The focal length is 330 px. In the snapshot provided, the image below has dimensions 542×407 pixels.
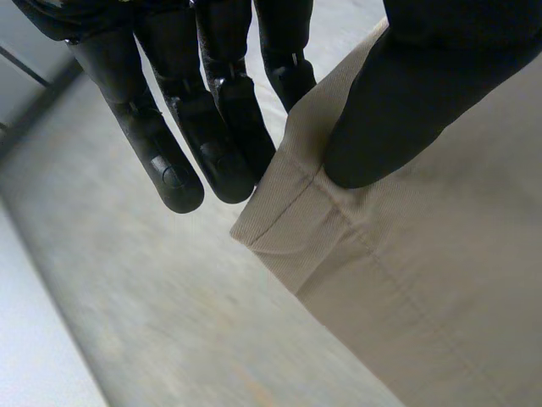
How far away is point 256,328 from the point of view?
0.570 m

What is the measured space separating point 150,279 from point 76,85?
0.860m

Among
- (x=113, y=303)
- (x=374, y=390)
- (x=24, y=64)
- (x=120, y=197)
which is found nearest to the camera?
(x=374, y=390)

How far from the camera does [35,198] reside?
96.7cm

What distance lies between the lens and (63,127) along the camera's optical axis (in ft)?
3.522

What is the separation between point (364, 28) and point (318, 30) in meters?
0.116

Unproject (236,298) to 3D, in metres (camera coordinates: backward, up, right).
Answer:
(-0.606, -0.167, -0.064)

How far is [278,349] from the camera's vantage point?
0.542 meters

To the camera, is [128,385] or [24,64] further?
[24,64]

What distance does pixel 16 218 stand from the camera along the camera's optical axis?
959mm

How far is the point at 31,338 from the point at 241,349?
1.527 ft

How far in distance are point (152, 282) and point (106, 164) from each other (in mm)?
417

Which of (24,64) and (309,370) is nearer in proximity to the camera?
(309,370)

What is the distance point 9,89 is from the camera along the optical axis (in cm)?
108.2

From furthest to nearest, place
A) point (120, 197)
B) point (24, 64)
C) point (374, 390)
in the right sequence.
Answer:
1. point (24, 64)
2. point (120, 197)
3. point (374, 390)

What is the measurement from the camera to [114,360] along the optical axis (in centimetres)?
64.3

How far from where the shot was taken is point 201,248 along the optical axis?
681 mm

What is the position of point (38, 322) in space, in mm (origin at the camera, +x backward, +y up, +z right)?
(-721, -255, -511)

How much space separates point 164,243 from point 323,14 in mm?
688

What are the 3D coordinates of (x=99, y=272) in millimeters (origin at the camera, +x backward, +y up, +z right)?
(-756, -151, -394)

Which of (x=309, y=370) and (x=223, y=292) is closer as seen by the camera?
(x=309, y=370)

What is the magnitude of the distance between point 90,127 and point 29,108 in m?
0.314

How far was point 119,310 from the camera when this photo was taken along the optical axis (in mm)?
690
